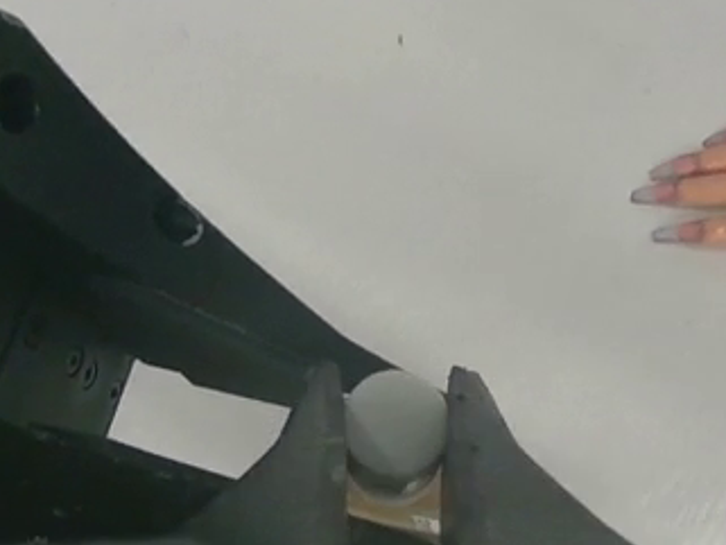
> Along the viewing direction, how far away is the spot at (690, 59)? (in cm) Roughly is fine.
44
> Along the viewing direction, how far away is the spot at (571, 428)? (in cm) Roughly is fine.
41
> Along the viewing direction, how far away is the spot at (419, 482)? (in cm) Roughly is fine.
13
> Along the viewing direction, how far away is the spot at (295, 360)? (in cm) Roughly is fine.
16
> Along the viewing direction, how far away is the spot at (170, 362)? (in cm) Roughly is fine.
17
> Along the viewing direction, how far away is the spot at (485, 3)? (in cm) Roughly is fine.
48
